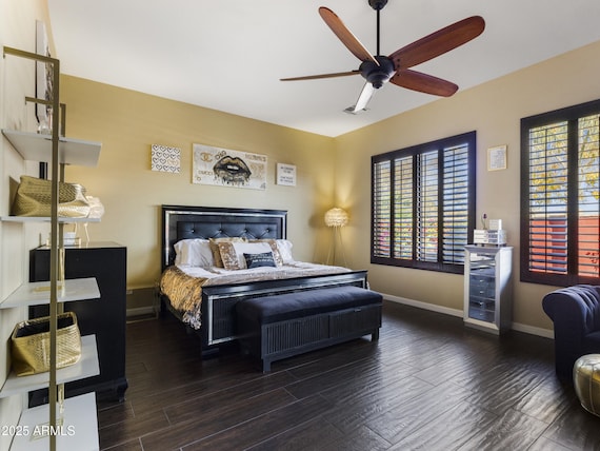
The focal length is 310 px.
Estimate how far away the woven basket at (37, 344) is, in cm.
133.2
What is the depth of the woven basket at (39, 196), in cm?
131.8
